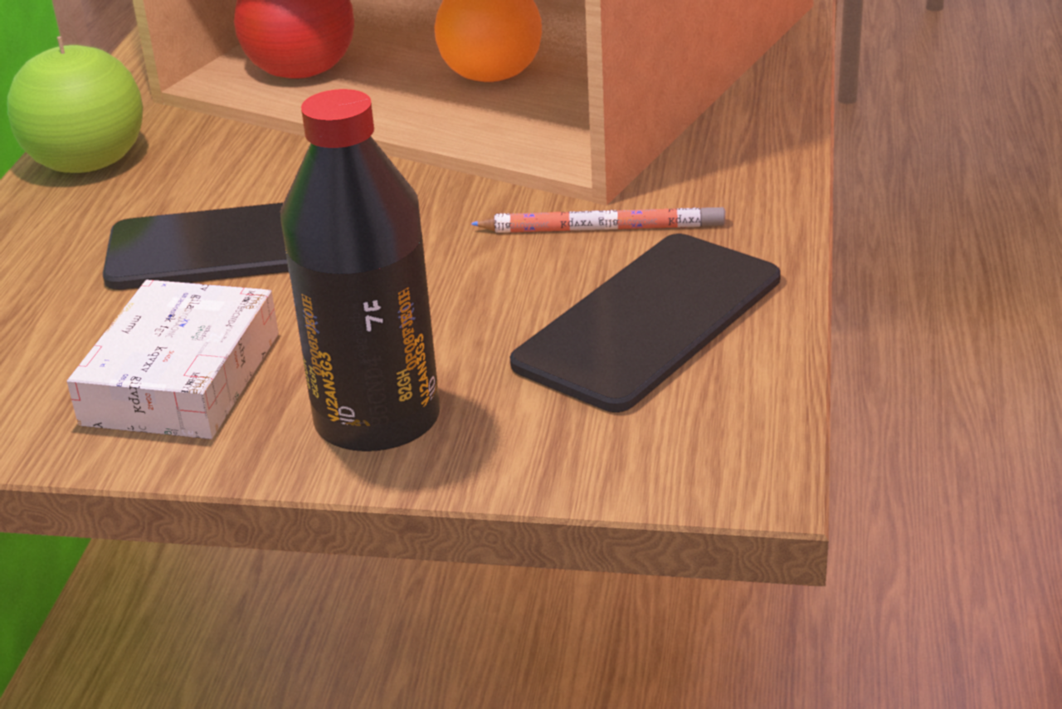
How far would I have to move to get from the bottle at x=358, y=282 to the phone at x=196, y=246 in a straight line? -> 232 mm
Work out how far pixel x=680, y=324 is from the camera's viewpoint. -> 822 mm
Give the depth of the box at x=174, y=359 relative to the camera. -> 784 mm
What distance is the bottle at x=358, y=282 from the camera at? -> 710 mm
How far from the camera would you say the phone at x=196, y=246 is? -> 912 mm
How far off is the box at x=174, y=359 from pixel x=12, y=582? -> 817 mm
